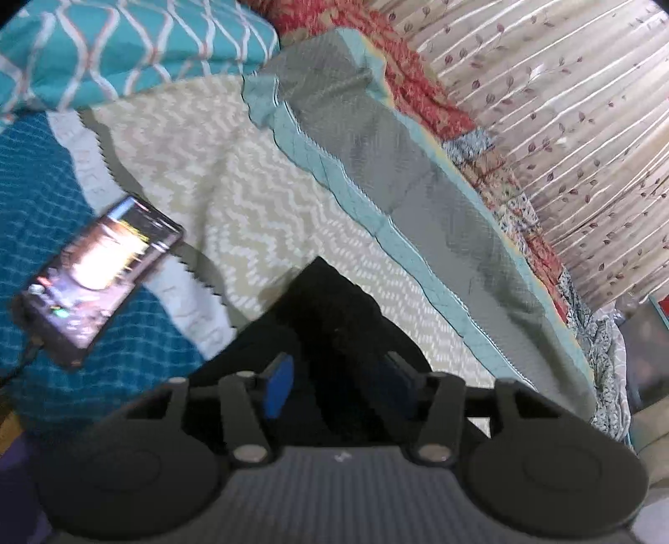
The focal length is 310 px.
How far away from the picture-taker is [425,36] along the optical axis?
0.890m

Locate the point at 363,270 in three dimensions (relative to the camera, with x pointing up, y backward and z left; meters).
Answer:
(0.020, -0.379, -0.026)

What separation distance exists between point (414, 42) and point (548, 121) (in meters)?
0.609

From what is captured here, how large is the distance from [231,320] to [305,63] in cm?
53.6

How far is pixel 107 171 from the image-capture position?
8.22 inches

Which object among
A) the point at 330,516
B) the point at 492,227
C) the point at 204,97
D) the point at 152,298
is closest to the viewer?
the point at 330,516

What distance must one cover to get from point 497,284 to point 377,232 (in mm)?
348

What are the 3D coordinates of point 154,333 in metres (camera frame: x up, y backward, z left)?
(-0.031, -0.183, 0.128)

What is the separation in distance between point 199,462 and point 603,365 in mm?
1357

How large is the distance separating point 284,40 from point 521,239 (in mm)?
814

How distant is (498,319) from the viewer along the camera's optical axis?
0.612 metres

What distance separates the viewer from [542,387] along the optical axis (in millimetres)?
606

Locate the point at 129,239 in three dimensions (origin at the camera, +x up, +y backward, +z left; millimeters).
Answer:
(37, -199, 165)

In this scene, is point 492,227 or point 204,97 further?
point 492,227

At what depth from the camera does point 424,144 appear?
61.8cm

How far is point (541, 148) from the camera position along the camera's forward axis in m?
0.970

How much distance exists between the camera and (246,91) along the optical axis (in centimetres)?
41.4

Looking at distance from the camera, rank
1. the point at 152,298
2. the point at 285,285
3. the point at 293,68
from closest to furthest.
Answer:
1. the point at 152,298
2. the point at 285,285
3. the point at 293,68

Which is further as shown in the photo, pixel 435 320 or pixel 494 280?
pixel 494 280

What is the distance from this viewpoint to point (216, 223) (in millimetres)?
258

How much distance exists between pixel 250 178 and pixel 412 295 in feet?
0.855

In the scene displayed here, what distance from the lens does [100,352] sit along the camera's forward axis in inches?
5.96

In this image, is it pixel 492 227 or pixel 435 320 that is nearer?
pixel 435 320
